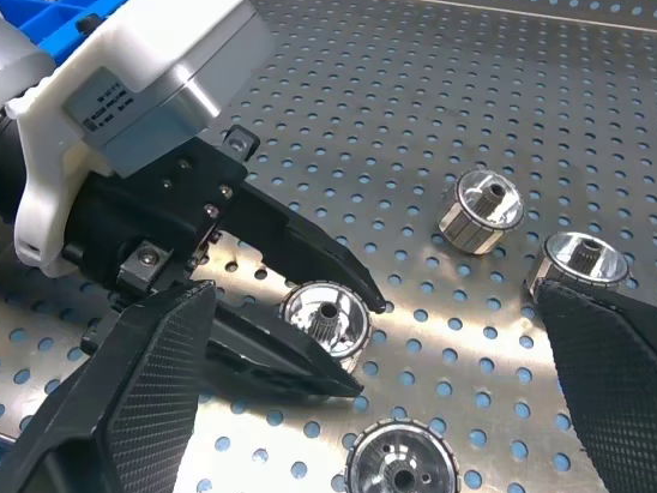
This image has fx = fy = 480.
How far from the camera would you say the spot at (547, 265) is? Give it in meters.
0.220 m

depth from camera for the spot at (284, 326)
Give it in meters.
0.161 m

So how far away from us is the spot at (303, 121) in this picture? Give it in meters.
0.317 m

Quick one: depth of the spot at (225, 473)? Give it in meters.
0.179 m

the depth at the spot at (393, 52)? Give it in meters.
0.374 m

